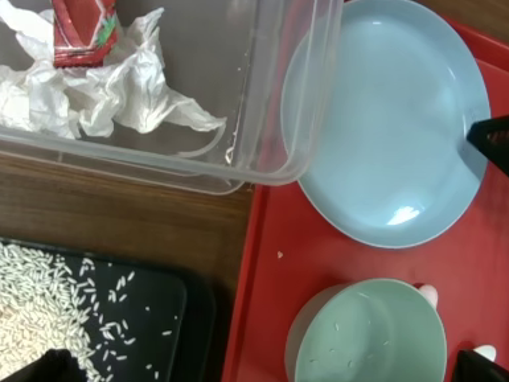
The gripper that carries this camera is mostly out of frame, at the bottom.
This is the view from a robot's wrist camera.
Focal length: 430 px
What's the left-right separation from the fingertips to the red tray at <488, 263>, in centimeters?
From here, 19.6 cm right.
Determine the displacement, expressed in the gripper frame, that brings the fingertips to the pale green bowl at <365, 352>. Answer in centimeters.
Using the gripper's own axes, the move from the fingertips to the pale green bowl at <365, 352> is 7.6 cm right, 16.6 cm down and 18.3 cm forward.
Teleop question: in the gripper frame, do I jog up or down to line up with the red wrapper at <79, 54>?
In the gripper's own frame, the vertical direction toward the red wrapper at <79, 54> is up.
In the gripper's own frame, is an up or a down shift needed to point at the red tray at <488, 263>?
For pointing at the red tray at <488, 263>, the required vertical shift in gripper coordinates is down.
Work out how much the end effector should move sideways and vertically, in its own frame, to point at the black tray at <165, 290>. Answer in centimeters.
In the gripper frame, pointing the fingers straight at the black tray at <165, 290> calls for a shift of 6.6 cm left and 9.1 cm down.
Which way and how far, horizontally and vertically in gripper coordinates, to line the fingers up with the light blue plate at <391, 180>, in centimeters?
The gripper should go 9.7 cm right and 4.8 cm down.
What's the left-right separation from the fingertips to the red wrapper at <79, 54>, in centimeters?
From here, 9.1 cm left.
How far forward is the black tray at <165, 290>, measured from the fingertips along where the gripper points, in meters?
Estimated 0.160 m.
